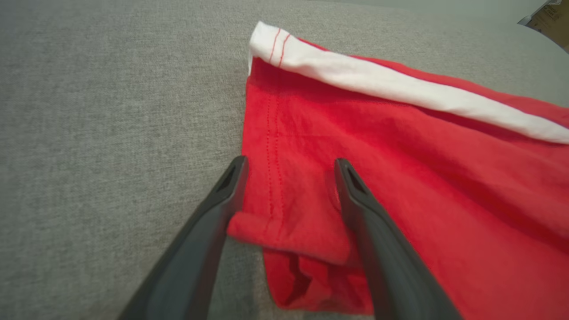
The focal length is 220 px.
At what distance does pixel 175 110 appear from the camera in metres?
0.114

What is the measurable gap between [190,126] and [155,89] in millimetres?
31

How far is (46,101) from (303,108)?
5.16 inches

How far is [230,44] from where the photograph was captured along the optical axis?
0.145 metres

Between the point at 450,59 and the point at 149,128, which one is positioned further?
the point at 450,59

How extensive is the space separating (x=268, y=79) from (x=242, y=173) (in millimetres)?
66

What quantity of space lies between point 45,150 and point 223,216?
91 mm

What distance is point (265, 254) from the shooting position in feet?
0.302

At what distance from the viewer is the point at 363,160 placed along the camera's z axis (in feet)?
0.382

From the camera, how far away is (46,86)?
104 millimetres

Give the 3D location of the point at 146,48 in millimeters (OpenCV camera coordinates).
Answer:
(-83, -63, 128)

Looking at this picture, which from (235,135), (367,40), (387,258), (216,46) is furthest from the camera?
(367,40)

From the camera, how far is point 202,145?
0.356 feet

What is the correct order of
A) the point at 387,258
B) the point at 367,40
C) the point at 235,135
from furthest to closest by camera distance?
1. the point at 367,40
2. the point at 235,135
3. the point at 387,258

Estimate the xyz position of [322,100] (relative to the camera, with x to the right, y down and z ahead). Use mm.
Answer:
(22, -31, 127)

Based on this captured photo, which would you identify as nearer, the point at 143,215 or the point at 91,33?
the point at 143,215

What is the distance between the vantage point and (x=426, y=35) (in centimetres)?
20.5

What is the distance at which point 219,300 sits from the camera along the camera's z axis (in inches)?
3.27

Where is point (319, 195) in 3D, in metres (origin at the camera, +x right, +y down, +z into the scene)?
(0.017, 0.020, 0.103)

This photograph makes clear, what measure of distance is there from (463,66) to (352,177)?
19.1 centimetres

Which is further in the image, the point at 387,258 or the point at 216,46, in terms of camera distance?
the point at 216,46

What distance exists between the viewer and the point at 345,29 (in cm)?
18.1

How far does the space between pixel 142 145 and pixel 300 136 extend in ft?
0.257
